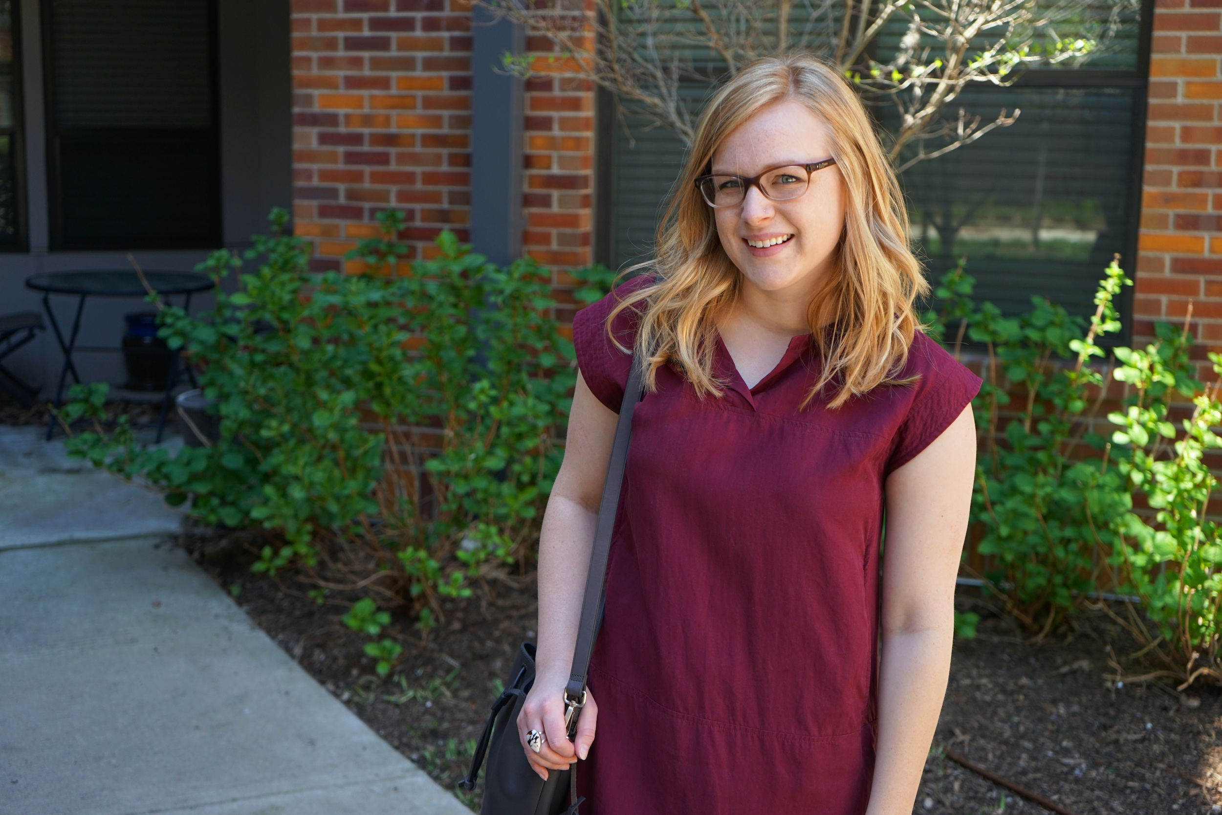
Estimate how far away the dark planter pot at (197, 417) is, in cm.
499.2
